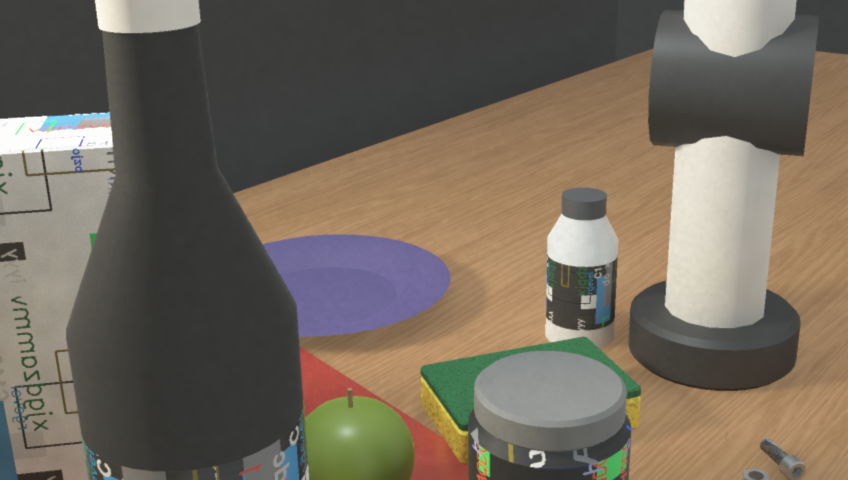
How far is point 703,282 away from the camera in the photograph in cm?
67.8

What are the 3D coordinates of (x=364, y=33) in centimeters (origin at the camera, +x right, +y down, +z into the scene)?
(-7.5, -26.2, 136.3)

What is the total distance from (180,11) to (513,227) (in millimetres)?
663

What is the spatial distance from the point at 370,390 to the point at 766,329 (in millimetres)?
255

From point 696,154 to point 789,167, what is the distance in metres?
0.49

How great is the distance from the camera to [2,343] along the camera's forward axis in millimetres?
471

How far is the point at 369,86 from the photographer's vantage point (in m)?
1.39

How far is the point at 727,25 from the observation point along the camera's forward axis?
0.61 meters

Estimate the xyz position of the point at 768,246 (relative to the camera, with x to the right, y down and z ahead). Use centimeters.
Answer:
(21.7, 0.4, 67.8)

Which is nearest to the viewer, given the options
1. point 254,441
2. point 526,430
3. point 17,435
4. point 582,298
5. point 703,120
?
point 254,441

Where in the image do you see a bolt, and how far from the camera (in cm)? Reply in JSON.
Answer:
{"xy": [784, 460], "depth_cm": 58.7}

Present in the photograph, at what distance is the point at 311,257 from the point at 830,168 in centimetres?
55.8

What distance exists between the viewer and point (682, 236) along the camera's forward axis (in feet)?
2.23

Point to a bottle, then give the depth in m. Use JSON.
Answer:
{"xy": [582, 270], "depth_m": 0.715}

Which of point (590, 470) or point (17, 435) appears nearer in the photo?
point (590, 470)

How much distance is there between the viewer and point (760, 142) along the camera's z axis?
2.090ft

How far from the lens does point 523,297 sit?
819 millimetres

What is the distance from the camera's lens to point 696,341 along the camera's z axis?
2.203 feet

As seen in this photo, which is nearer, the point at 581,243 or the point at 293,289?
the point at 581,243
